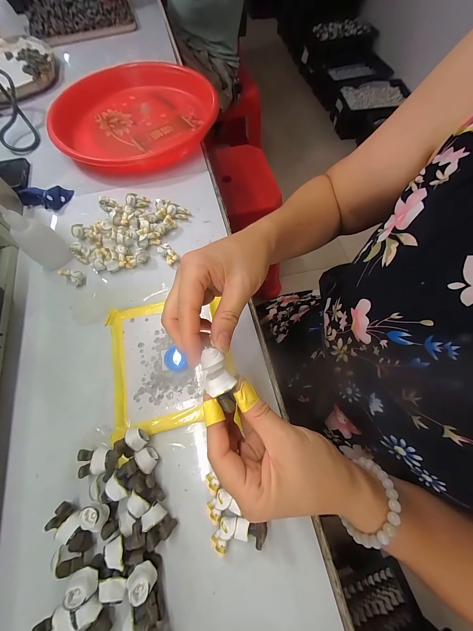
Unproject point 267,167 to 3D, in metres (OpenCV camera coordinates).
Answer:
(0.100, -0.479, 0.778)

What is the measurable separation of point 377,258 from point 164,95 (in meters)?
0.56

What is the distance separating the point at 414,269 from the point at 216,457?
0.20 m

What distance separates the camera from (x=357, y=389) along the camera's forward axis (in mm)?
247

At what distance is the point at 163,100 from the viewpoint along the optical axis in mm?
491

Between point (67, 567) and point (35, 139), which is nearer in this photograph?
point (67, 567)

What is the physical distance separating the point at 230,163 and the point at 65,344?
71.8cm

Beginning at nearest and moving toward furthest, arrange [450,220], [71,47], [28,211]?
[450,220], [28,211], [71,47]

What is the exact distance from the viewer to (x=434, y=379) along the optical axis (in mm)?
185

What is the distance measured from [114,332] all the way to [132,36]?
2.833ft

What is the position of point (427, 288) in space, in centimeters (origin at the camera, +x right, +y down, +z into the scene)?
(14.8, -2.1, 18.6)

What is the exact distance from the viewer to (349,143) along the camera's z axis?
1734 mm

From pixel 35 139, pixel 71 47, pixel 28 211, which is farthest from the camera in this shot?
pixel 71 47

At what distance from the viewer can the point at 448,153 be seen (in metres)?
0.17

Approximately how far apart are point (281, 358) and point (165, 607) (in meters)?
0.32

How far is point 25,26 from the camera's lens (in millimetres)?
634

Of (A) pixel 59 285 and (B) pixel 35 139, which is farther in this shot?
(B) pixel 35 139

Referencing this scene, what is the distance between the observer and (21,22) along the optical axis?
62.5cm

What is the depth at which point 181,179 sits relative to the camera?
1.320ft

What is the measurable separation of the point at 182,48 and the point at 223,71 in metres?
0.16

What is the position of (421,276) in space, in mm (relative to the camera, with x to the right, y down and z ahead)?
(145, -30, 188)

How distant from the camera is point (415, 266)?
19.0 centimetres

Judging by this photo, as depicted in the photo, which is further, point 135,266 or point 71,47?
point 71,47
